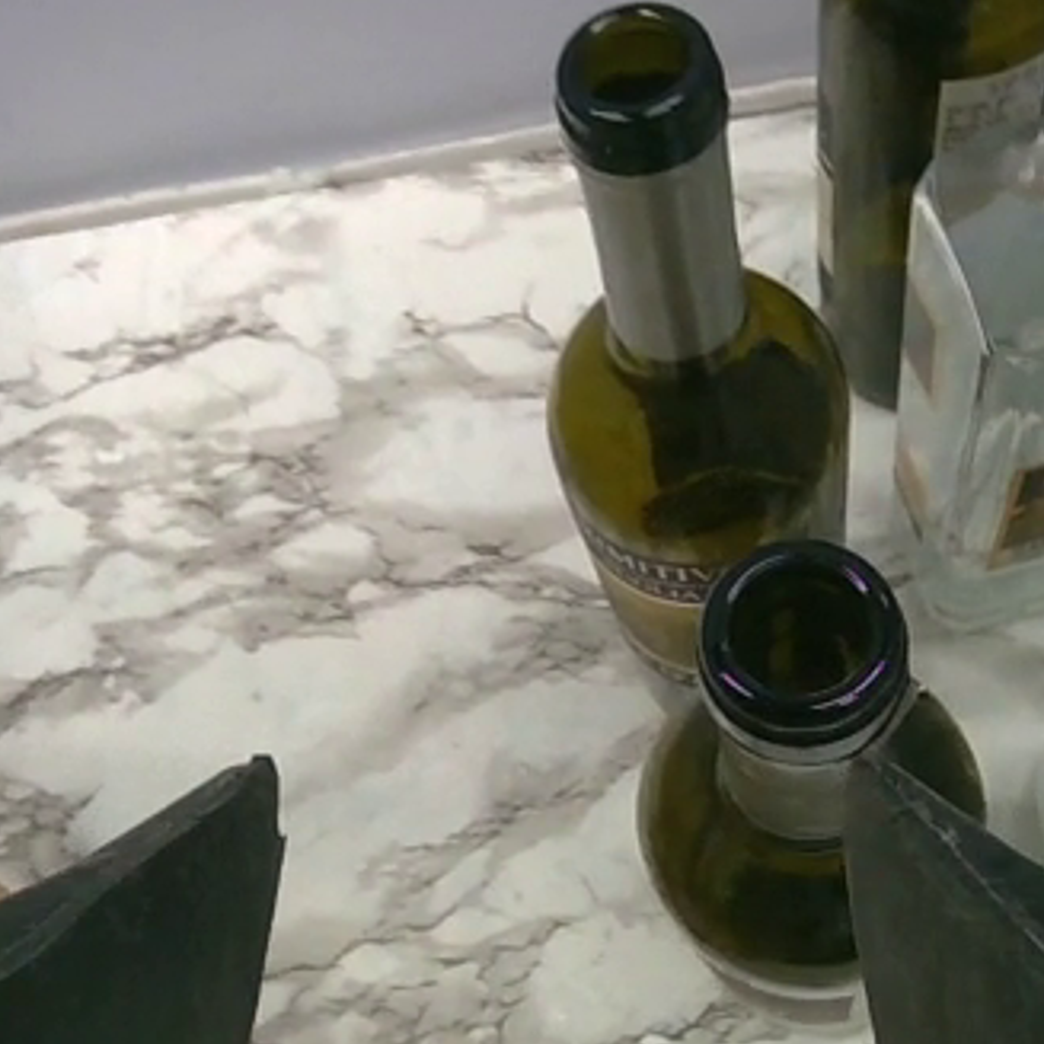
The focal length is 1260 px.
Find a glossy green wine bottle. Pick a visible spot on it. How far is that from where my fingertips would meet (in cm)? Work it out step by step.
Where the fingertips would meet: at (557, 796), depth ~ 14.9 cm
Glossy green wine bottle: at (700, 407), depth ~ 27.4 cm
Ahead = object depth - fingertip depth = 27.4 - 14.9 = 12.5 cm
Right of the fingertips ~ 2.6 cm
Down from the fingertips ~ -6.9 cm
Straight-line distance = sqrt(ahead**2 + right**2 + down**2) = sqrt(12.5**2 + 2.6**2 + (-6.9)**2) = 14.5 cm
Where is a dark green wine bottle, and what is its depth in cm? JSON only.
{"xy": [806, 684], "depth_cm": 16.7}
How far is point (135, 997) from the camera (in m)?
0.104
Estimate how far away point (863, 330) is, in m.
0.458
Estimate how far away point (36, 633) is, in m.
0.526
